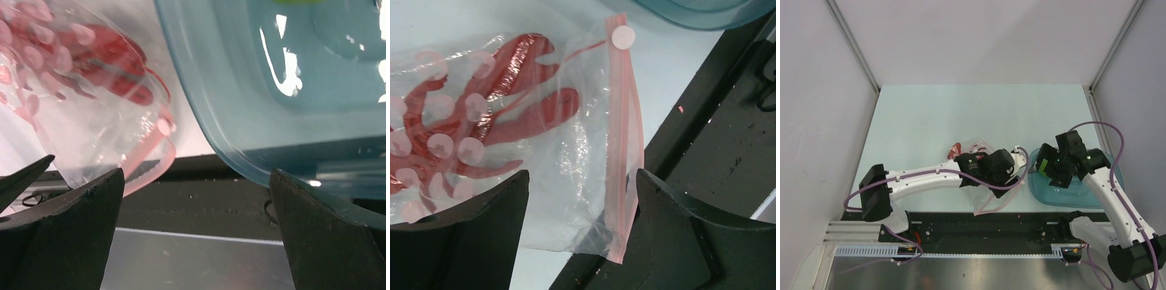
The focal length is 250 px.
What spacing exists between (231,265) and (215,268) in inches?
1.63

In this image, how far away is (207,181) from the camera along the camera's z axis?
36.6 centimetres

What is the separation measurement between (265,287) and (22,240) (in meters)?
0.490

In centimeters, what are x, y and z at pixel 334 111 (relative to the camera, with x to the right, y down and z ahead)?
(13.9, -3.4, 24.2)

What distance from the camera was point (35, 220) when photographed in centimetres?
7.6

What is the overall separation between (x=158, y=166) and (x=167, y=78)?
0.131m

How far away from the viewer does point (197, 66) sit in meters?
0.194

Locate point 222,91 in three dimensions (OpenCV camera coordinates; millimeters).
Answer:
(33, -60, 280)

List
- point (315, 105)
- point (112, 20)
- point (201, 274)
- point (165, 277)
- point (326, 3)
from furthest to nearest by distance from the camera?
point (165, 277), point (201, 274), point (112, 20), point (315, 105), point (326, 3)

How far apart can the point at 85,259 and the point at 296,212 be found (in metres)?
0.091

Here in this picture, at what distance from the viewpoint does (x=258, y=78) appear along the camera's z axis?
25.2cm

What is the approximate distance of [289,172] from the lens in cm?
30.5

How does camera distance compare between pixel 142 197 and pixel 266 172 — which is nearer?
pixel 266 172

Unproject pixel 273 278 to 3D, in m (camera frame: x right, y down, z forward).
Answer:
(0.140, 0.232, 0.431)

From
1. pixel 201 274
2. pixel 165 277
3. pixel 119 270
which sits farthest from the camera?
pixel 119 270

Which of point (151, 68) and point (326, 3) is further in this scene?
point (151, 68)

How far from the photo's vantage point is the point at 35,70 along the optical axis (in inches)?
12.30

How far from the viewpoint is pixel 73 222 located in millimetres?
94

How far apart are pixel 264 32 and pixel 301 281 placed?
201 millimetres

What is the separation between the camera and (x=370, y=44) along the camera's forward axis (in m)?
0.199

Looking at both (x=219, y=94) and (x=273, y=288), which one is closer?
(x=219, y=94)

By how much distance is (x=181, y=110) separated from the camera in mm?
315

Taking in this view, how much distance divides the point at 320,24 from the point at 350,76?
0.054 metres
